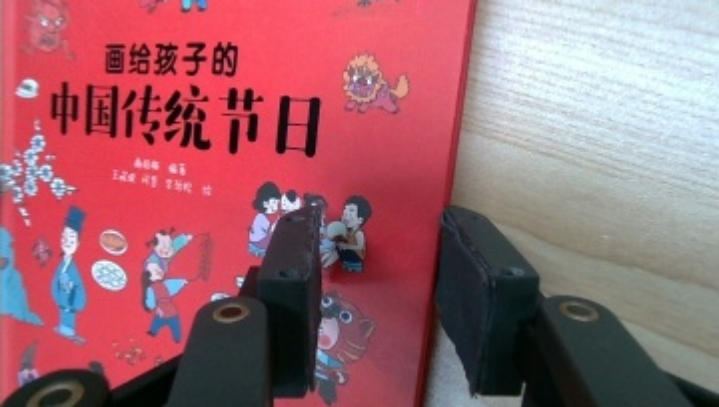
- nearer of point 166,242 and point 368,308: point 368,308
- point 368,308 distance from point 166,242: 7.0 cm
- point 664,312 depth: 10.1 cm
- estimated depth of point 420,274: 9.8 cm
